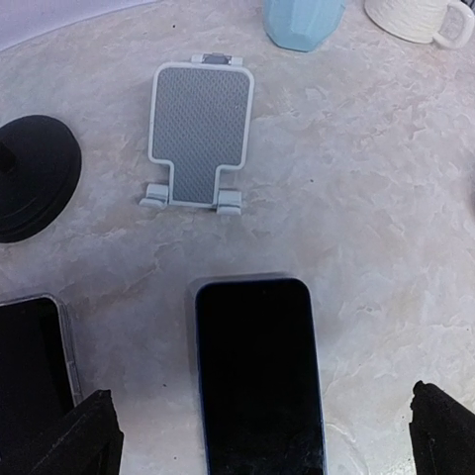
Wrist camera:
(1) Which way in the image should the gripper move, vertically, to close in on the phone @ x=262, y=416? Reply with up or down.
Solution: down
(2) The black round-based stand @ x=23, y=173: move left or right to align with the gripper?
Solution: right
(3) To drag the black round-based stand @ x=23, y=173 across to the phone, does it go up or down in the image?
Solution: down
(4) Left or right: which way does the phone travel to reach the black round-based stand @ x=23, y=173 in this shot?
Solution: left
